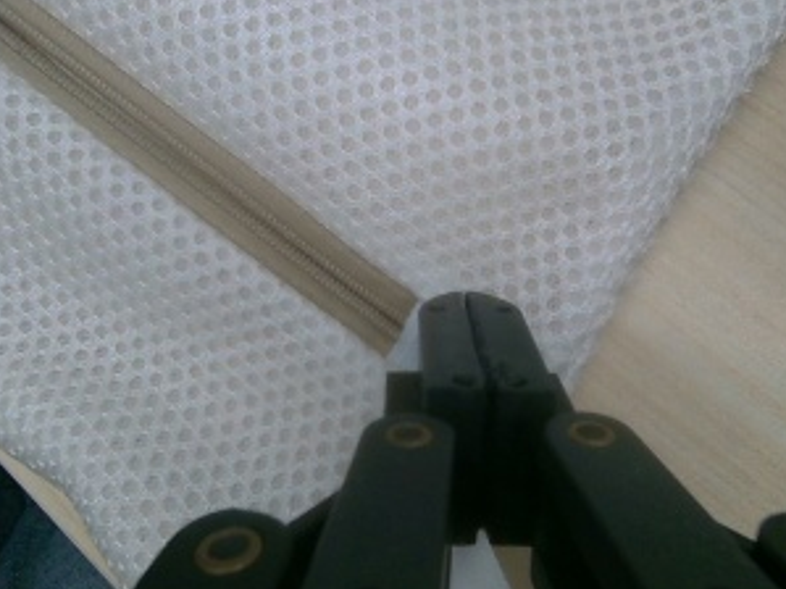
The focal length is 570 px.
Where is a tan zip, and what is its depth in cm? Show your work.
Position in the image: (140, 127)
Endpoints: (151, 175), (191, 123)
Span in the image = √((191 - 151)² + (175 - 123)²) = 66 px
True span ≈ 1.4 cm
Depth = focal length × true span / span in the image = 570 × 1.4 / 66 = 12.1 cm
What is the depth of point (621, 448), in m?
0.064
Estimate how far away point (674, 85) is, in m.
0.109
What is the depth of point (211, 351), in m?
0.100
